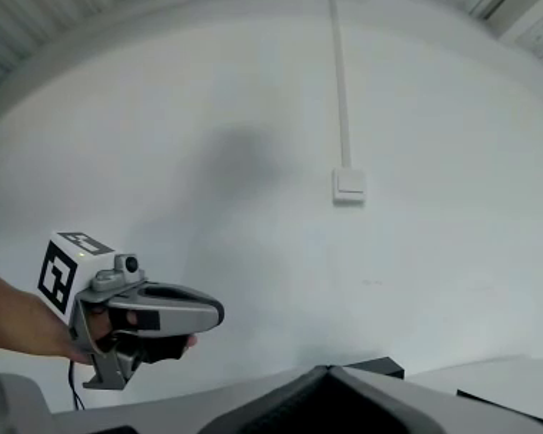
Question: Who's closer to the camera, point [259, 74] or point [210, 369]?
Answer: Point [210, 369]

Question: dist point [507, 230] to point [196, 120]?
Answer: Approximately 43.8in

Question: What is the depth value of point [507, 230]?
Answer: Approximately 19.1in

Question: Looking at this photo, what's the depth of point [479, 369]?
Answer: Approximately 14.5in

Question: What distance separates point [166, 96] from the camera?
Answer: Approximately 27.7in

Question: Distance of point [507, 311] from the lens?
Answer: Approximately 16.7in

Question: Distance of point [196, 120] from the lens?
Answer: Approximately 26.3in

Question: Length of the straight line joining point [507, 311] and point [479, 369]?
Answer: Approximately 10.0in

